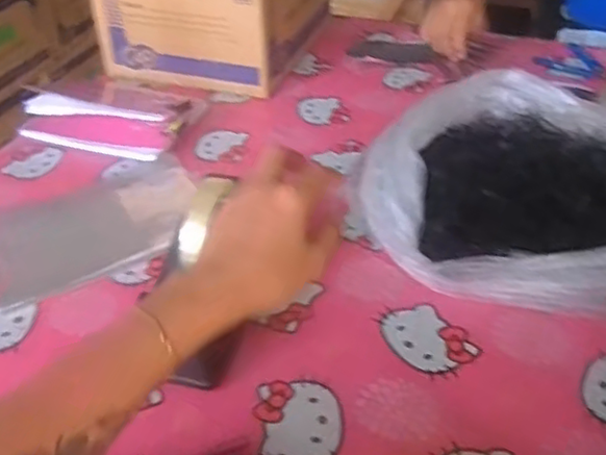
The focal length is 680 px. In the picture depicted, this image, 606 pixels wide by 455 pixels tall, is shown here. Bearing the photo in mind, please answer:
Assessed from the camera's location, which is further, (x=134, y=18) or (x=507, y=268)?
(x=134, y=18)

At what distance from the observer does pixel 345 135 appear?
37.38 inches

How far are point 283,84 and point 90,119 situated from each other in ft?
0.989

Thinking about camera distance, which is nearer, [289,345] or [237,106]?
[289,345]

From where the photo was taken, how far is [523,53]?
112.5 centimetres

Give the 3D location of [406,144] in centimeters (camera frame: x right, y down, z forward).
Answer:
(11.3, -9.2, 74.5)

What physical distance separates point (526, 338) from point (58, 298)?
1.506 ft

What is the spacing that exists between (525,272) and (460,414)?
152 millimetres

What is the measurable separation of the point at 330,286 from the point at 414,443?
0.191 meters

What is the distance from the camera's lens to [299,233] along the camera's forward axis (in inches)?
17.75

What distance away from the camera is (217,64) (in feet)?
3.517

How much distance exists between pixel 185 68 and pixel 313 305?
564 mm

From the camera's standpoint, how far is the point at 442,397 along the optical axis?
598 mm

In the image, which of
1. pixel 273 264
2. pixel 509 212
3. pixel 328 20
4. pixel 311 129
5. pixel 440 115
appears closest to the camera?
pixel 273 264

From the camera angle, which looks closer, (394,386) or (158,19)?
(394,386)

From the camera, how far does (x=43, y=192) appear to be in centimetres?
86.2

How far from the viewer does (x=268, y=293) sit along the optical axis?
1.427ft

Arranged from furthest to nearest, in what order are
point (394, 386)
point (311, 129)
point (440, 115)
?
point (311, 129) → point (440, 115) → point (394, 386)

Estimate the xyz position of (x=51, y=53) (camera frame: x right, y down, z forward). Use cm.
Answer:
(-88.4, -61.1, 233.3)

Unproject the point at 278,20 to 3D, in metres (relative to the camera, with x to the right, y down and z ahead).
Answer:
(-0.037, -0.313, 1.009)

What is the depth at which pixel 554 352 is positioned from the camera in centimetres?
63.0

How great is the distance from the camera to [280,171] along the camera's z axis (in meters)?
0.487

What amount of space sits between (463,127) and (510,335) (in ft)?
0.930
